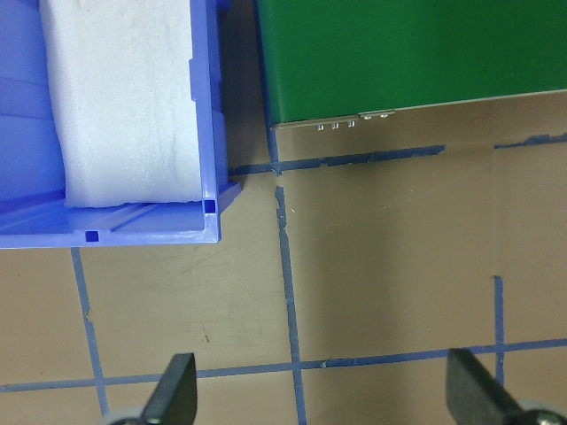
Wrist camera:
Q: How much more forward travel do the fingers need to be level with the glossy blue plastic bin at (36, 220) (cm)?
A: That'd be 21 cm.
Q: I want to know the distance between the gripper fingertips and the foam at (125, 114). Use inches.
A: My estimate: 13 in.
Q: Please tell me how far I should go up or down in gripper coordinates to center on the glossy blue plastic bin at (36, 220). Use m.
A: Move the gripper 0.03 m up.
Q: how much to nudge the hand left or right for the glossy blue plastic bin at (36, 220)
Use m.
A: Looks like 0.24 m to the left.
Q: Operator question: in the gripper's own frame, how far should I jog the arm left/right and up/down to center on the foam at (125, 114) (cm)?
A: The gripper should go 17 cm to the left and 13 cm up.
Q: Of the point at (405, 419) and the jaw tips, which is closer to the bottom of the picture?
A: The point at (405, 419) is nearer the bottom of the picture than the jaw tips.
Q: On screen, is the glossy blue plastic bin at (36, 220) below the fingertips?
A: No.
